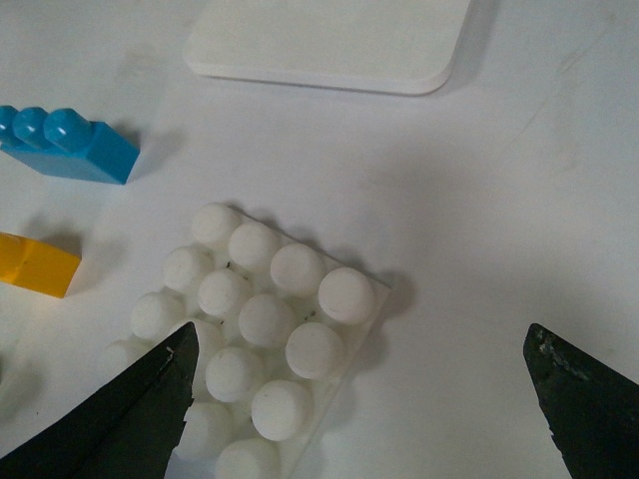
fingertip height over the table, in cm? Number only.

11.1

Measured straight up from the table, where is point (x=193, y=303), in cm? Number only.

2.2

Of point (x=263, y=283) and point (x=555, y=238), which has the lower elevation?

point (x=555, y=238)

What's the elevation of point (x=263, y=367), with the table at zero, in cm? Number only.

2.3

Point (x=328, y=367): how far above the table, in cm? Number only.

2.6

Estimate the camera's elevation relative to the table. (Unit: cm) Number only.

21.1

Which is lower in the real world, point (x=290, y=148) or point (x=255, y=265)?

point (x=290, y=148)

